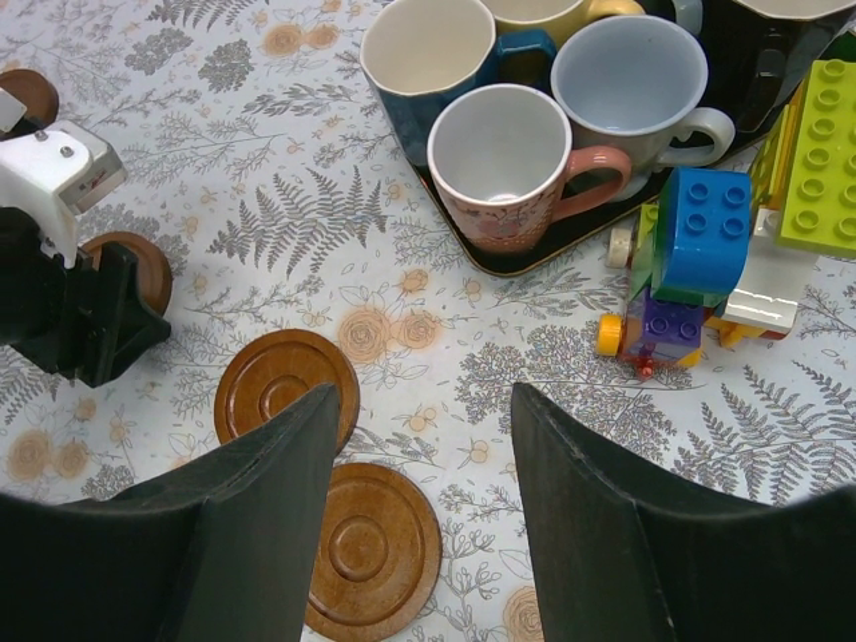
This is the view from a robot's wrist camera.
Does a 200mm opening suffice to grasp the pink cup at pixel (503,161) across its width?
Yes
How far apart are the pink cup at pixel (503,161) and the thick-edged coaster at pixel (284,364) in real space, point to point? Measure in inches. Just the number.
8.4
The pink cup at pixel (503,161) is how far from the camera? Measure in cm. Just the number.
33.6
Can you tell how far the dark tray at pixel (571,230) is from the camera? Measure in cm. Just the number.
35.9
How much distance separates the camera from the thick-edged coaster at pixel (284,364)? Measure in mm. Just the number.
390
